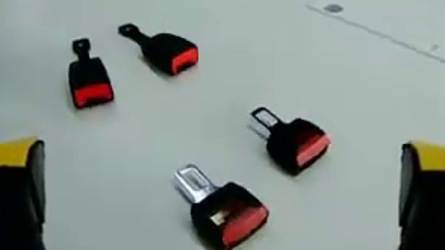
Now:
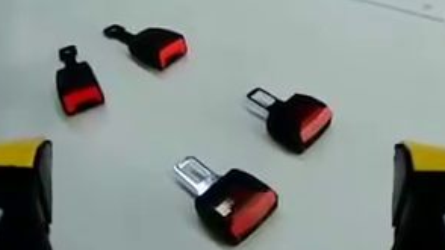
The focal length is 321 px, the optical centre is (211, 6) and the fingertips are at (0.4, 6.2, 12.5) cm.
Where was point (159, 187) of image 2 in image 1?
[159, 190]
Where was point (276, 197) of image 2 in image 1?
[267, 214]
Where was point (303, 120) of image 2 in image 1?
[301, 144]
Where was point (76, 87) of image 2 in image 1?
[87, 81]
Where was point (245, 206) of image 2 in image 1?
[238, 219]
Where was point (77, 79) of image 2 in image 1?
[89, 74]
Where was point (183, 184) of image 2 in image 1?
[182, 190]
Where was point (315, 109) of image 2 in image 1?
[314, 136]
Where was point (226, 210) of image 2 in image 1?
[219, 219]
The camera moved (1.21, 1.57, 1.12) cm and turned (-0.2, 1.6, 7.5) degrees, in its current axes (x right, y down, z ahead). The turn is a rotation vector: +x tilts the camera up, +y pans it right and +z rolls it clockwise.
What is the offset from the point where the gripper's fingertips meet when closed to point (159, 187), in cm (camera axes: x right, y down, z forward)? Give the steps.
Match in image 1: (159, 190)
Lens distortion: too large to triangulate
Depth by eye ≈ 23.7 cm
Right of the camera ≈ -4.4 cm
Down from the camera ≈ 15.3 cm
From the fingertips = (right, down, depth) - fingertips = (-4.4, 15.3, 23.7) - (0.4, 6.2, 12.5) = (-4.8, 9.1, 11.2) cm
Between the fingers? no
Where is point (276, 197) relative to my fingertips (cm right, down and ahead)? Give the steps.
Match in image 1: (267, 214)
Lens distortion: too large to triangulate
Depth by eye ≈ 20.5 cm
Right of the camera ≈ 4.8 cm
Down from the camera ≈ 14.3 cm
From the fingertips = (right, down, depth) - fingertips = (4.8, 14.3, 20.5) - (0.4, 6.2, 12.5) = (4.4, 8.1, 8.0) cm
Between the fingers? no
